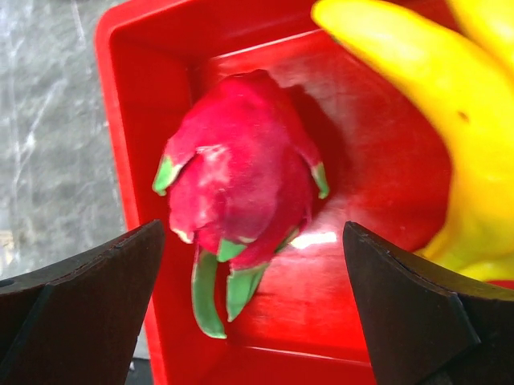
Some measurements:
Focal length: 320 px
Moving straight along its axis, the tool tip reaches the level of the pink-red dragon fruit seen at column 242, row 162 after 3.4 cm.
For the fingers to line up with the pink-red dragon fruit, the hand should shift 0.6 cm to the left.
